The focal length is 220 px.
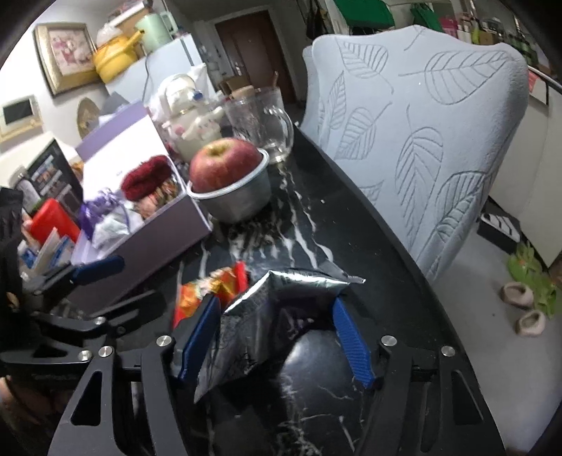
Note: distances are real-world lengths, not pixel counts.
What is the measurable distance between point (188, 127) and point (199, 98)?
0.061 metres

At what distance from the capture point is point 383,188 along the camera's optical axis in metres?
0.298

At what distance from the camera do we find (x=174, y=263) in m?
0.229

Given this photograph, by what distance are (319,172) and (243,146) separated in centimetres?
11.4

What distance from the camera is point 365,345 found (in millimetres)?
71

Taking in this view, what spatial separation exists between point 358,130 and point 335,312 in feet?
1.112

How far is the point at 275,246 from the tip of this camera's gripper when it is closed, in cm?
8.1

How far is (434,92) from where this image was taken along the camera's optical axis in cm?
16.7

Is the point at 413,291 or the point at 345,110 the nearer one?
the point at 413,291

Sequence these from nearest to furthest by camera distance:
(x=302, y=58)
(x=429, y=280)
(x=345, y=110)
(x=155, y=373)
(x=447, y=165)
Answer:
(x=155, y=373)
(x=447, y=165)
(x=429, y=280)
(x=345, y=110)
(x=302, y=58)

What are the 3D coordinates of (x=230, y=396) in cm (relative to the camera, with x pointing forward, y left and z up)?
(12.1, 3.2, -11.1)

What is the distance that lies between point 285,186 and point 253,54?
3809 millimetres

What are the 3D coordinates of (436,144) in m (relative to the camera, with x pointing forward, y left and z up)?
(0.190, -0.193, 0.115)

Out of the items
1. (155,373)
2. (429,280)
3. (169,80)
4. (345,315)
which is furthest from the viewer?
(169,80)

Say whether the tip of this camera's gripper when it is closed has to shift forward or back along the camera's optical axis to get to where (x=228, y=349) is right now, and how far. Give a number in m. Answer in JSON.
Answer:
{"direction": "back", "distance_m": 0.021}

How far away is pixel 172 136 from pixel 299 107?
133.65 inches

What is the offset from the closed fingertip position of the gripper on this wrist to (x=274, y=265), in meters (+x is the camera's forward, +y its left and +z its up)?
(0.061, 0.003, 0.014)

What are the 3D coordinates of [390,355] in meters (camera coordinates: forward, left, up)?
(0.063, -0.042, -0.042)

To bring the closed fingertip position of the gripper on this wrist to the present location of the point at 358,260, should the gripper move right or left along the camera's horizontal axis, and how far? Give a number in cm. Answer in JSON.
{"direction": "right", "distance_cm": 6.7}

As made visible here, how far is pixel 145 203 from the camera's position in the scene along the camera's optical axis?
10.16 inches

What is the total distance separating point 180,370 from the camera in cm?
6.1

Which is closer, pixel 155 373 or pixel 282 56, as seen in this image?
pixel 155 373

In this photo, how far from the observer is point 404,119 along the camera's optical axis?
0.756 feet

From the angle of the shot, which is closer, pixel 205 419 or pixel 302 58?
pixel 205 419

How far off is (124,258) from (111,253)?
1.7 cm

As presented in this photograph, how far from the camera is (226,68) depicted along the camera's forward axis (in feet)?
8.819

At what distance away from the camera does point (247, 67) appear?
2.748 meters
